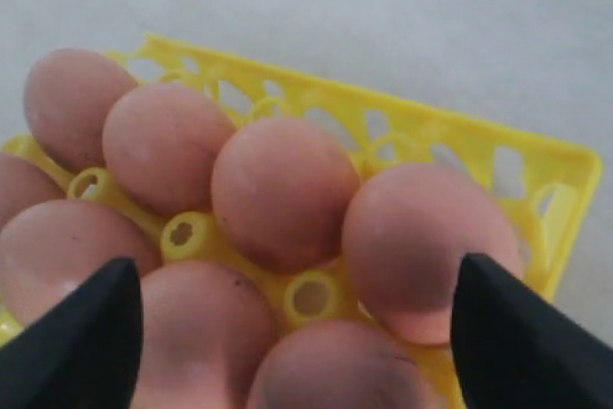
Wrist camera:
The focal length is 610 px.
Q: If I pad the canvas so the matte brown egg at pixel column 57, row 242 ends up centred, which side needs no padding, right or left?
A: right
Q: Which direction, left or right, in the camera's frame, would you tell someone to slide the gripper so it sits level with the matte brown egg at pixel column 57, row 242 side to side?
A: left
